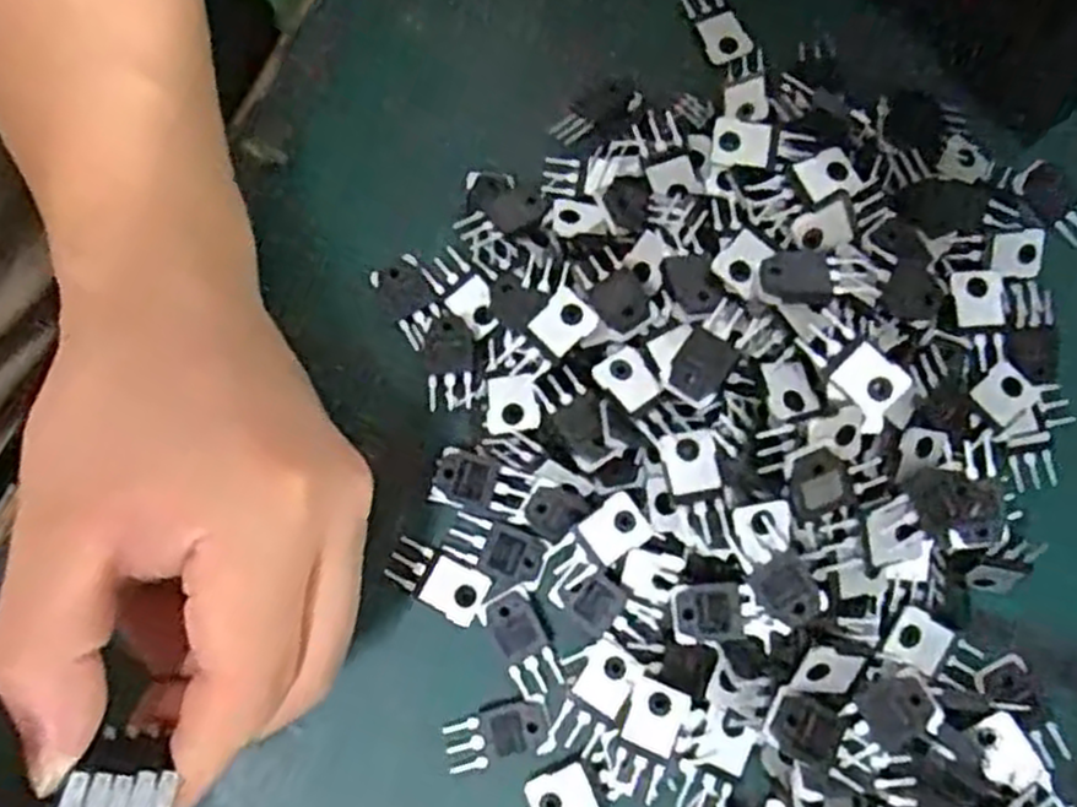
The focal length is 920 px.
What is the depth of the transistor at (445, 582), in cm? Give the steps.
Opposite edges: (387, 566), (489, 597)
True span ≈ 3.1 cm
Apparent span = √((489 - 387)² + (597 - 566)²) = 107 px
Distance from the camera = focal length × true span / apparent span = 920 × 3.1 / 107 = 26.7 cm
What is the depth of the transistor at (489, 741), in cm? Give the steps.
Opposite edges: (445, 753), (547, 717)
True span ≈ 3.1 cm
Apparent span = √((547 - 445)² + (753 - 717)²) = 108 px
Distance from the camera = focal length × true span / apparent span = 920 × 3.1 / 108 = 26.4 cm
